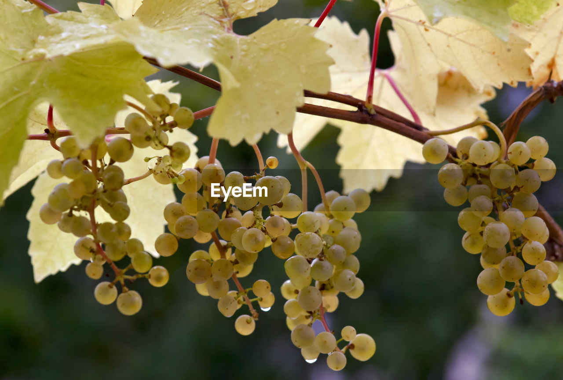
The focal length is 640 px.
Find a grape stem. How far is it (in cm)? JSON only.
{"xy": [374, 58], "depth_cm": 39.6}
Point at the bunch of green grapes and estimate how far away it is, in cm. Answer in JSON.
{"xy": [112, 199], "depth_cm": 33.2}
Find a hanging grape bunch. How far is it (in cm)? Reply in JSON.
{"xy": [500, 214], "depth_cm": 34.9}
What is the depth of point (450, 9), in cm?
32.6
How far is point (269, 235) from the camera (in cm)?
34.0
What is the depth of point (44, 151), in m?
0.40
